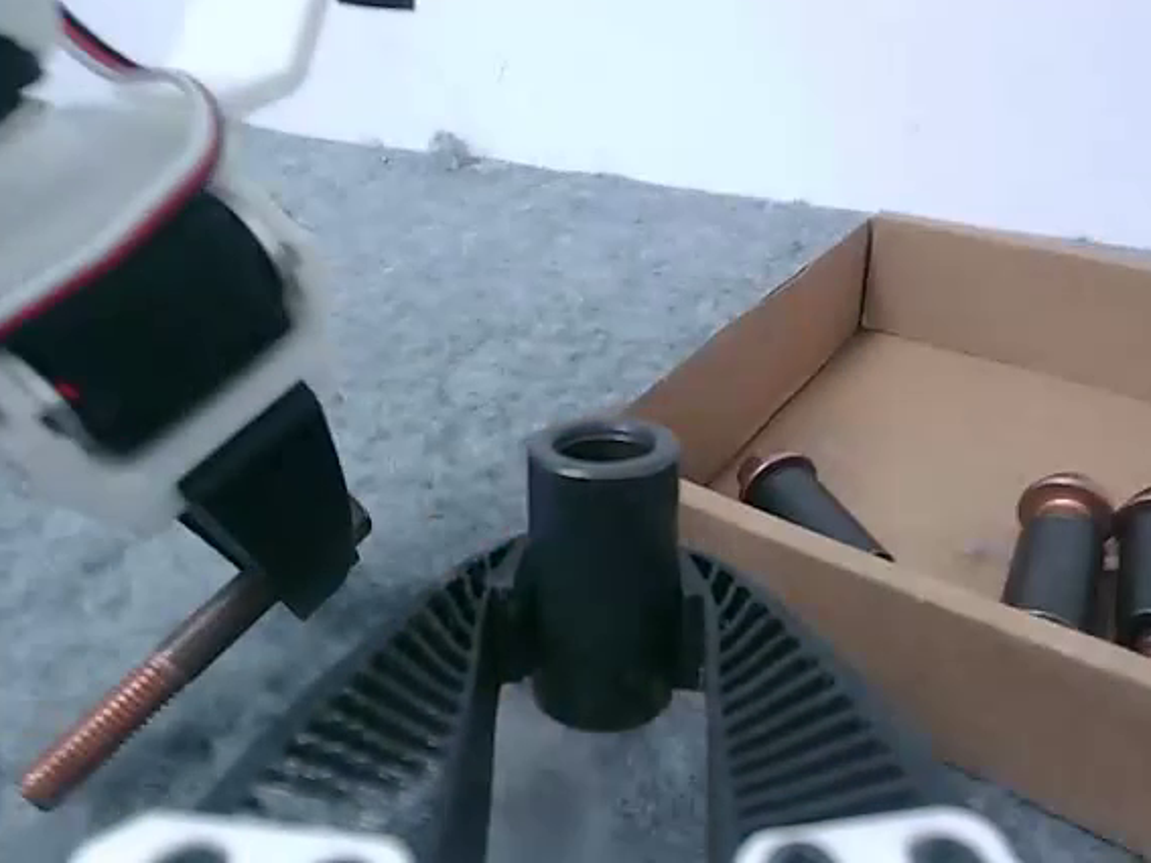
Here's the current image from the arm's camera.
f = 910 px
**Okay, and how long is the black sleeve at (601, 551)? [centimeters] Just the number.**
3.9

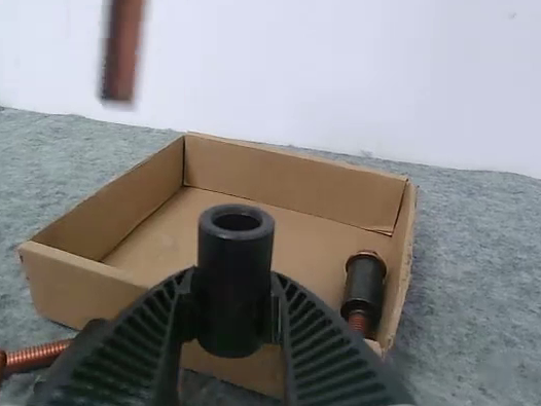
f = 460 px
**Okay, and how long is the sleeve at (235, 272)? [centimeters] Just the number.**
3.8

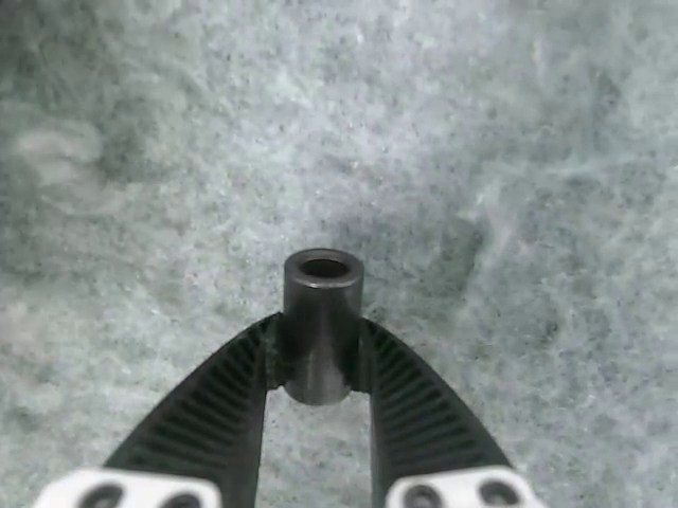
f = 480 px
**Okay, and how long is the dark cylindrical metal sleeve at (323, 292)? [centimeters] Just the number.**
3.9

